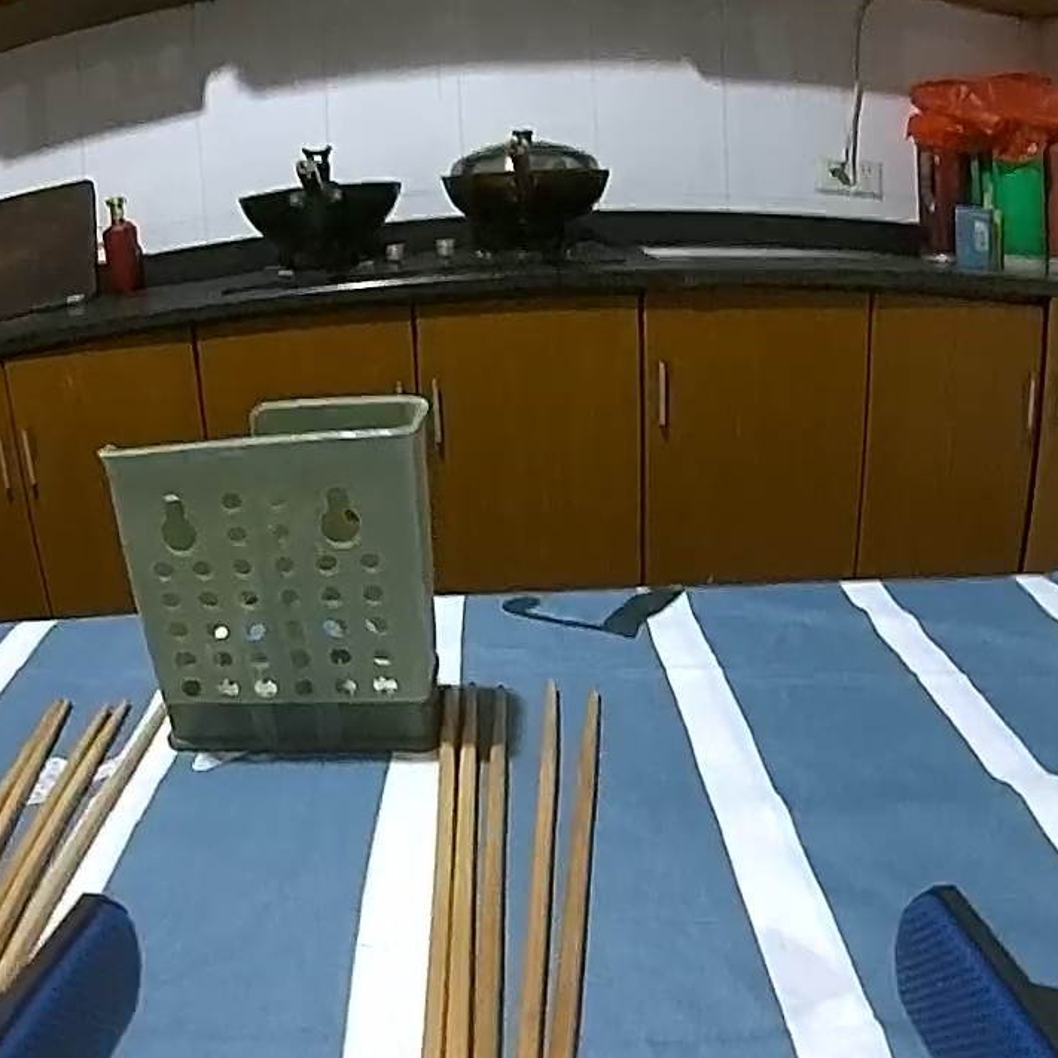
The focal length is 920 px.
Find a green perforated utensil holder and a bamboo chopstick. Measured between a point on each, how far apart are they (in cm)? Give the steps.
Green perforated utensil holder: at (276, 555), depth ≈ 36.2 cm
Bamboo chopstick: at (499, 703), depth ≈ 43.4 cm
Offset in the image plane ≈ 10.9 cm
Depth offset = 43.4 - 36.2 = 7.2 cm
Distance = √(offset in the image plane² + depth offset²) = √(10.9² + 7.2²) = 13.1 cm
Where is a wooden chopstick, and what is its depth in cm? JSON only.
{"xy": [590, 735], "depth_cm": 40.4}
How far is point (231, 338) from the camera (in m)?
1.44
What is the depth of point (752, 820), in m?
0.35
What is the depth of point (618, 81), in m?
1.75
